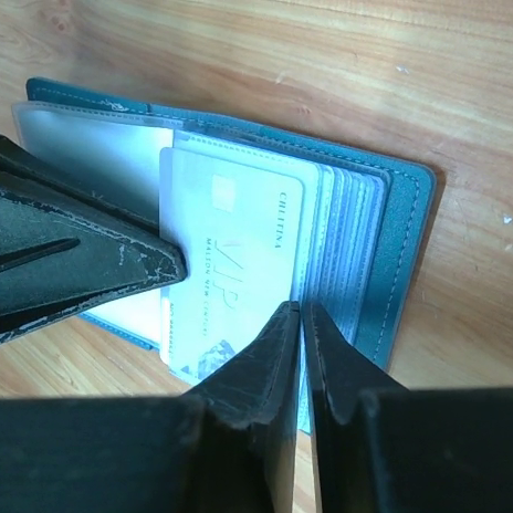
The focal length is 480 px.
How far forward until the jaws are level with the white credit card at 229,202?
1.1 inches.
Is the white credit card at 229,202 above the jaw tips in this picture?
Yes.
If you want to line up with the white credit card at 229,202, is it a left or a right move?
Left.
